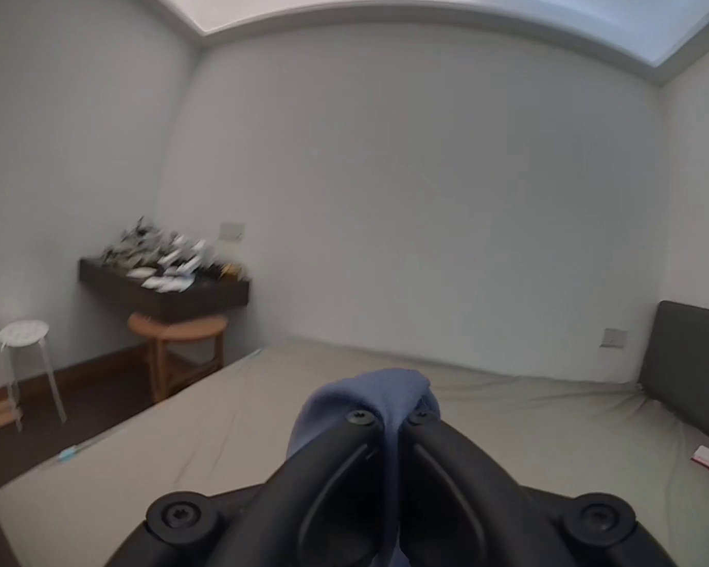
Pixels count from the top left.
### Say the depth of the surface at column 393, row 251. Give it in meters. Round it. Number only.
1.4

### How far back from the lens is the surface at column 452, row 254? Give it in meters. Round it. Number only.
1.3

### How far apart, point to point, are the surface at column 452, row 254 and the surface at column 594, row 216? Give it in meters. Round it. Number only.
0.8

### Checking: how far is the surface at column 541, row 473 from the surface at column 521, row 367? Give it in meters. Round it. Number only.
0.8

### What is the Euclidean distance between the surface at column 393, row 251 and the surface at column 638, row 342? Give it in meters. Round it. Number only.
1.5

